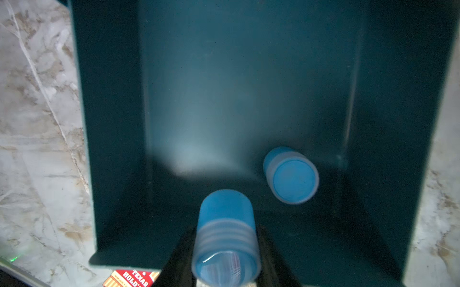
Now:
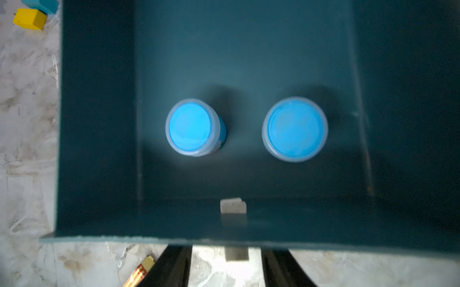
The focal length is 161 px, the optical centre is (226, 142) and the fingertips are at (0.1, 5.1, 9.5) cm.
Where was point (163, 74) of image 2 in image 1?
[172, 89]
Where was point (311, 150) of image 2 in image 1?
[303, 197]
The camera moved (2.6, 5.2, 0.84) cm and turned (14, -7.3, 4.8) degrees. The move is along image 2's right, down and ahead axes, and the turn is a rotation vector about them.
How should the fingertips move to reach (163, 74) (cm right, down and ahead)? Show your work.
Match in image 1: (172, 89)
Lens distortion: small
Without the rotation = (172, 89) rotated by (-14, 7.3, -4.8) degrees = (194, 135)
Parallax in y = 135 - 74 = 61 px
Pixels from centre = 135 - 142 = -7 px
Depth = (focal length × move down - pixels from centre × move ahead) / parallax = (161 × 5.2 - (-7) × 0.84) / 61 = (837.2 - (-5.88)) / 61 = 843.08 / 61 = 13.8 cm
Right of the camera ≈ -5.5 cm
Down from the camera ≈ -5.4 cm
Offset = (right, down, depth) - fingertips = (-5.5, -5.4, 13.8) - (0.1, 5.1, 9.5) = (-5.6, -10.5, 4.3) cm
Is that point where the fingertips would close? no
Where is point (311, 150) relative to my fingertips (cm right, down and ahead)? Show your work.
Match in image 1: (303, 197)
Lens distortion: small
Without the rotation = (303, 197) rotated by (-14, 7.3, -4.8) degrees = (350, 244)
Parallax in y = 244 - 150 = 94 px
Pixels from centre = 244 - 142 = 102 px
Depth = (focal length × move down - pixels from centre × move ahead) / parallax = (161 × 5.2 - 102 × 0.84) / 94 = (837.2 - 85.68) / 94 = 751.52 / 94 = 8.0 cm
Right of the camera = (x - centre x) × depth / focal length = (311 - 226) × 8.0 / 161 = 4.2 cm
Down from the camera = (y - centre y) × depth / focal length = (150 - 142) × 8.0 / 161 = 0.4 cm
Offset = (right, down, depth) - fingertips = (4.2, 0.4, 8.0) - (0.1, 5.1, 9.5) = (4.1, -4.7, -1.5) cm
Is that point where the fingertips would close? no
